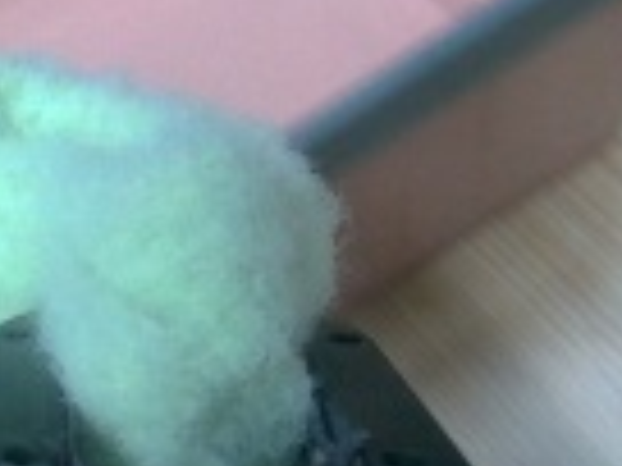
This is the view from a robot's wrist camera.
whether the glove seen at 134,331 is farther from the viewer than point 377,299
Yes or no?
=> no
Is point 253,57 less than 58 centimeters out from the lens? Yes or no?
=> yes
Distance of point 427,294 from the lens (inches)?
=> The depth is 10.2 inches.
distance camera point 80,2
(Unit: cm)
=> I'd estimate 32.3 centimeters.
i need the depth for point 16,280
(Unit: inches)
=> The camera is 3.4 inches from point 16,280.
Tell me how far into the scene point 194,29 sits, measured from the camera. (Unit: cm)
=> About 31.2 centimeters from the camera.
